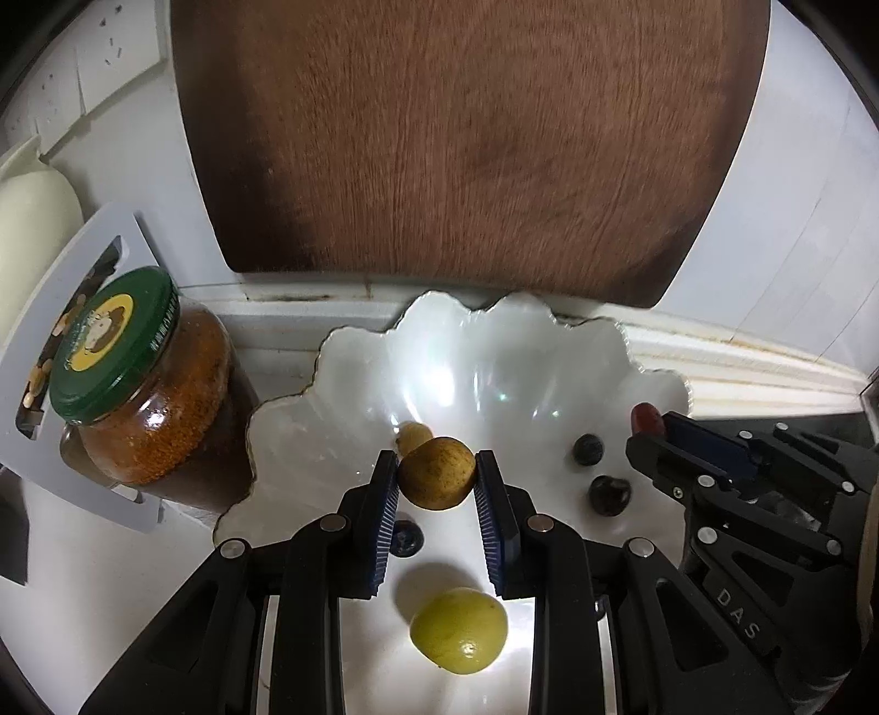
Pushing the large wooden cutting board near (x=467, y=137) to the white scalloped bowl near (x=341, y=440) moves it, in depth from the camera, farther
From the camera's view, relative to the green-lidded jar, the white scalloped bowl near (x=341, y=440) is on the right.
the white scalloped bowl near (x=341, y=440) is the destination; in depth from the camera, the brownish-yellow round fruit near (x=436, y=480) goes farther
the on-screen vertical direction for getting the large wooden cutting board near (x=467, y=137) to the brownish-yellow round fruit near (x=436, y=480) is down
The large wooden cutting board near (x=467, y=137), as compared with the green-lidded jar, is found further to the right in the image.
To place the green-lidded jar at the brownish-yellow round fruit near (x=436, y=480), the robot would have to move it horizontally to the right in the image.
